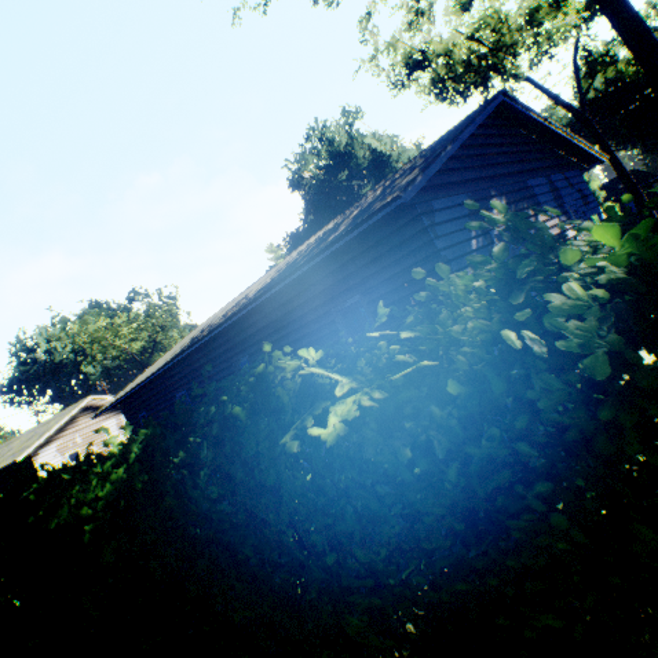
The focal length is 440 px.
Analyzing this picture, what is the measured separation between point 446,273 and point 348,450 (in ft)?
3.71

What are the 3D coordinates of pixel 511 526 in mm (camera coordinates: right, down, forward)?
(793, 854, 2013)

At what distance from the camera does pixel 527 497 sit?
1753 mm

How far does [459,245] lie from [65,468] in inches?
275

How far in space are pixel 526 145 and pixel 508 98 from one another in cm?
176

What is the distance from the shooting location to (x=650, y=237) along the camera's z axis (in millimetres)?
1503

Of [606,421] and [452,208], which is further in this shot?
[452,208]

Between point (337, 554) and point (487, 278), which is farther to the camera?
point (337, 554)

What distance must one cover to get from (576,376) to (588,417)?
0.52ft

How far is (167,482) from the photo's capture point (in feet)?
13.2

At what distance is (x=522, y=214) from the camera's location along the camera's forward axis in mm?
1980

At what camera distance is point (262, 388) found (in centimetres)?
264

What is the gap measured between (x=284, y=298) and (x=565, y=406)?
8.57 metres

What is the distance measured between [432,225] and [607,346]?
680 centimetres

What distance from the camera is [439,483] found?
7.04 feet

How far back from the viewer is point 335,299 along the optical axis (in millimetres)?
9820

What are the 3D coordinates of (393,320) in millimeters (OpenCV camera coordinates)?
(1281, -200, 8901)

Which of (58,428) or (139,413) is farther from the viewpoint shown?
(58,428)

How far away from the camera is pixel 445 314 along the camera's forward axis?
85.5 inches

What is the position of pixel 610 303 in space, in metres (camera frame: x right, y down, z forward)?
(0.94, -0.09, 1.49)

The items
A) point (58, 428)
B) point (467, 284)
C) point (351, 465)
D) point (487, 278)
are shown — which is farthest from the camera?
point (58, 428)

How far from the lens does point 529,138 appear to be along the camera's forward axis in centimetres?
1265

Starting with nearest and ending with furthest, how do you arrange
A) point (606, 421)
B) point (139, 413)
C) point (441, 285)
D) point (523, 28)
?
point (606, 421) < point (441, 285) < point (139, 413) < point (523, 28)
